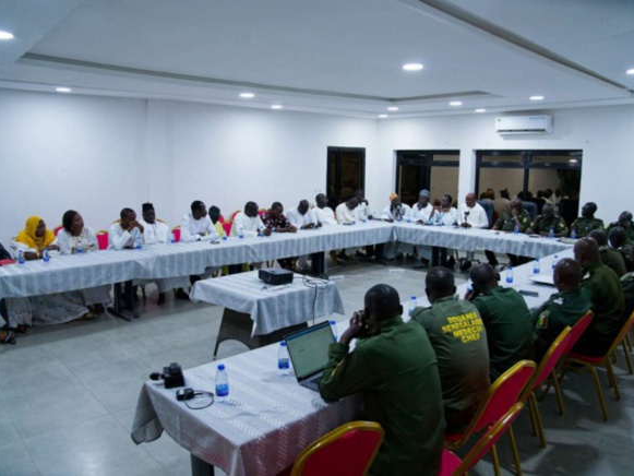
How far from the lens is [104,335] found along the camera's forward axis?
5007mm

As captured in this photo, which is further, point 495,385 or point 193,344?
point 193,344

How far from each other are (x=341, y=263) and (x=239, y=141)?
301 cm

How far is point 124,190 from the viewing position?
26.9 feet

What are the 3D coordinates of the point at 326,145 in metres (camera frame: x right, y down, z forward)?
(0.21, -1.98, 10.88)

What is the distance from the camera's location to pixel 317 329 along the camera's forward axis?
2.59 meters

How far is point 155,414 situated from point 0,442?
1.42 m

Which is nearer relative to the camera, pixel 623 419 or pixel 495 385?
pixel 495 385

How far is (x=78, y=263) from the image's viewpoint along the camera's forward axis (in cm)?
504

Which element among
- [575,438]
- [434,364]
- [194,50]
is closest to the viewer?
[434,364]

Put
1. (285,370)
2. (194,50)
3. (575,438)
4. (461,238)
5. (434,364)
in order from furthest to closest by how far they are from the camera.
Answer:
(461,238) → (194,50) → (575,438) → (285,370) → (434,364)

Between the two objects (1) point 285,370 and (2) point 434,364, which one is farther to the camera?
(1) point 285,370

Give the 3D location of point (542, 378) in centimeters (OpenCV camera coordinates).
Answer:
(127, 79, 285)

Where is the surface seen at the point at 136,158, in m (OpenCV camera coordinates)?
(-2.94, -1.29, 8.28)

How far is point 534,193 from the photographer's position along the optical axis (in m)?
9.72

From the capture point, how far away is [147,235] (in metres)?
6.46

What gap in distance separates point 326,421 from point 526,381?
40.4 inches

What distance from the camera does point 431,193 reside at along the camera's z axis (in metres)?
11.7

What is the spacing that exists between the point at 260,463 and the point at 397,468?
1.77 feet

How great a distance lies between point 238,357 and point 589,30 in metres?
3.08

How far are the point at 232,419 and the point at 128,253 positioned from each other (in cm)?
393

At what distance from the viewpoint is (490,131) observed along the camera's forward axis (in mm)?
9848

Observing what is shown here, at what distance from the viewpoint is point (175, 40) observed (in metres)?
4.17
